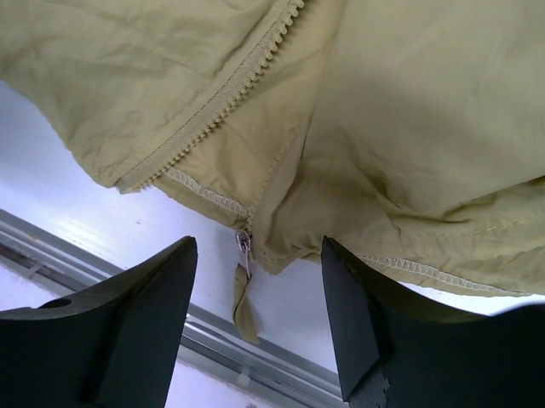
Give the depth of point (303, 70) relative to the camera.
1: 8.3 cm 2: 13.5 cm
2

need distance point (459, 279) to the metal slider located at (245, 241)
1: 17.1 cm 2: 9.9 cm
2

For the log: distance between point (185, 363) and point (160, 255)?
1: 26.2 cm 2: 13.0 cm
2

If you measured straight from point (303, 70) to point (311, 276) with a ruler, what would you get?
1: 4.6 cm 2: 10.1 cm
2

How far into the scene is the metal slider located at (245, 241), counting from the camera?
1: 16.6 cm 2: 11.4 cm
1

What depth does the camera see point (459, 279) at?
1: 27.9 cm 2: 14.5 cm
2

Distance of point (185, 363) from the lens?
1: 21.6 cm 2: 86.5 cm 3: 10.8 cm 4: 43.2 cm
1

